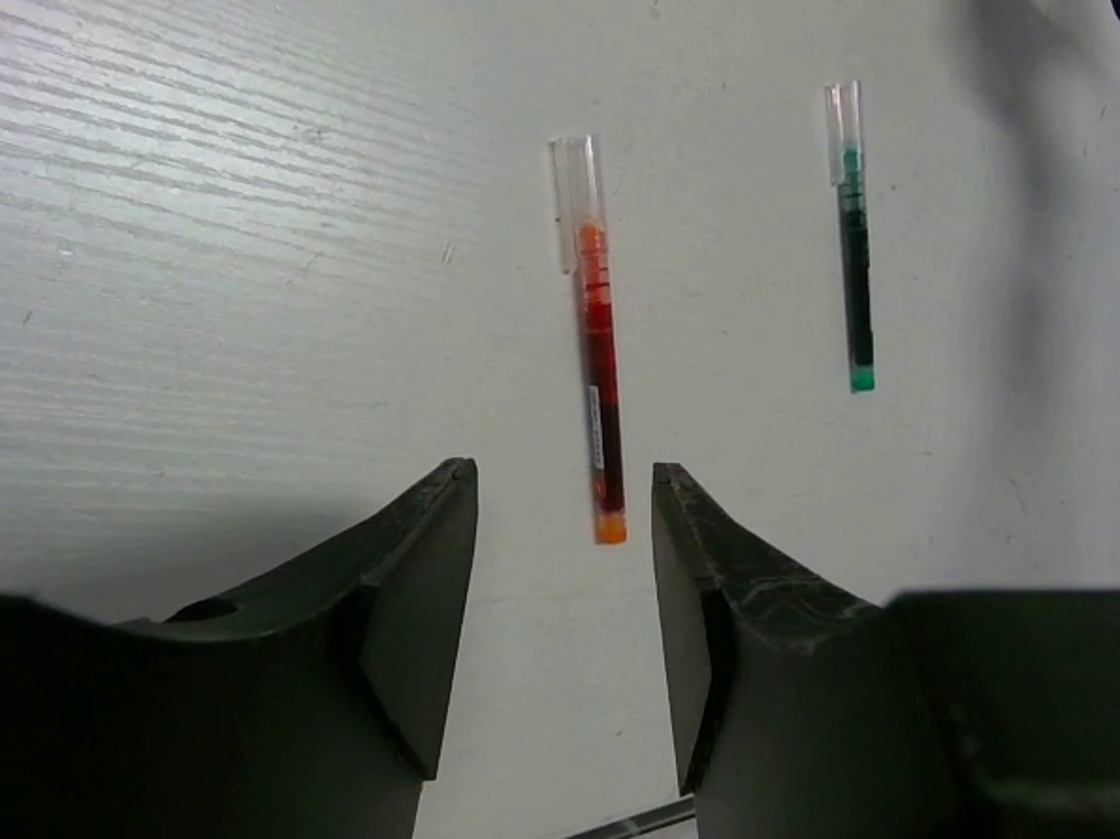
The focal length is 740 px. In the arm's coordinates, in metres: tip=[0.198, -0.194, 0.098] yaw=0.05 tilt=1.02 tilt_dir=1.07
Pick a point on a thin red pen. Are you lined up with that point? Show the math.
Thin red pen: pixel (595, 388)
Spot straight below the gripper: (382, 435)
Error right in the picture ≈ 0.074 m
Error up in the picture ≈ 0.011 m
Picture right, in the arm's axes = (cos(yaw), sin(yaw)) = (cos(0.05), sin(0.05)) = (0.999, 0.050)
Picture up, in the arm's axes = (-sin(yaw), cos(yaw)) = (-0.050, 0.999)
Move = error right × picture right + error up × picture up = 0.074 × (0.999, 0.050) + 0.011 × (-0.050, 0.999) = (0.073, 0.015) m
New position = tip + move = (0.198, -0.194) + (0.073, 0.015) = (0.271, -0.179) m
Distance to move = √(0.073² + 0.015²) = 0.075 m
Lined up (within 0.02 m)? 0.075 ≥ 0.02, so no
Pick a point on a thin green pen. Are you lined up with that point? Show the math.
Thin green pen: pixel (857, 256)
Spot straight below the gripper: (382, 435)
Error right in the picture ≈ 0.225 m
Error up in the picture ≈ 0.066 m
Picture right, in the arm's axes = (cos(yaw), sin(yaw)) = (cos(0.05), sin(0.05)) = (0.999, 0.050)
Picture up, in the arm's axes = (-sin(yaw), cos(yaw)) = (-0.050, 0.999)
Move = error right × picture right + error up × picture up = 0.225 × (0.999, 0.050) + 0.066 × (-0.050, 0.999) = (0.221, 0.077) m
New position = tip + move = (0.198, -0.194) + (0.221, 0.077) = (0.419, -0.117) m
Distance to move = √(0.221² + 0.077²) = 0.234 m
Lined up (within 0.02 m)? 0.234 ≥ 0.02, so no
